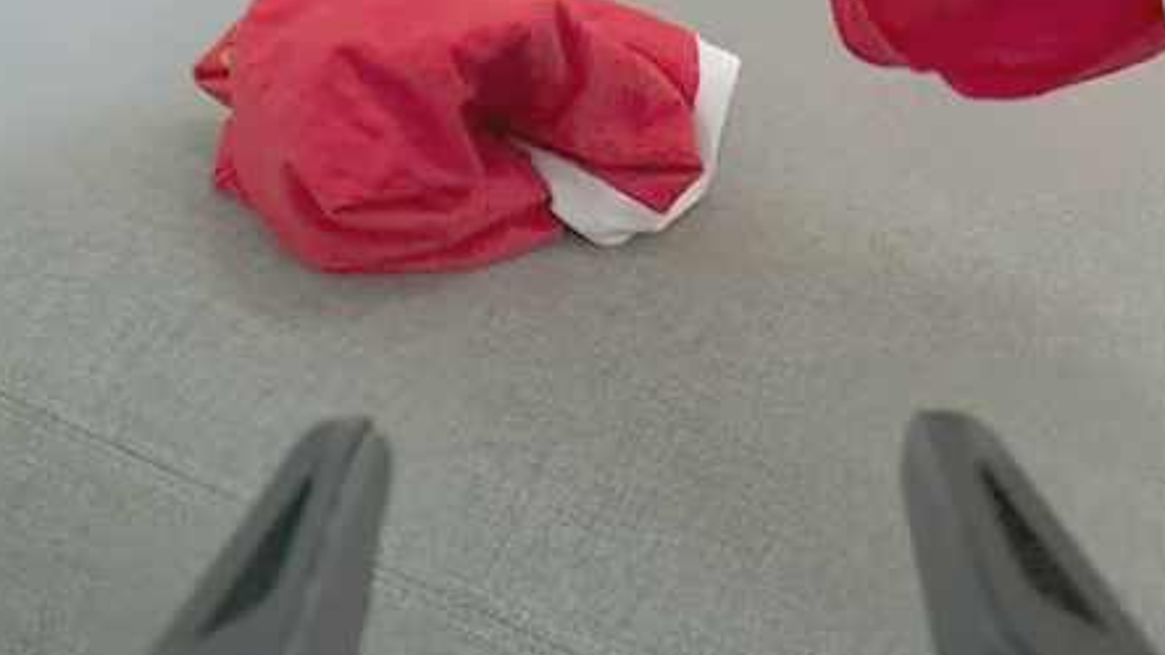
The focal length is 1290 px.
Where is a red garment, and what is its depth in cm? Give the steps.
Location: (469, 106)
Opposite edges: (224, 103), (714, 147)
Span in the image = sqrt((714 - 224)^2 + (147 - 103)^2) = 492 px
Actual span ≈ 15.2 cm
Distance from the camera = focal length * actual span / span in the image = 1290 * 15.2 / 492 = 39.9 cm
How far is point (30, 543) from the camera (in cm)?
35.4
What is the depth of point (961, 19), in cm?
31.7
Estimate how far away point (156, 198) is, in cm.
41.6
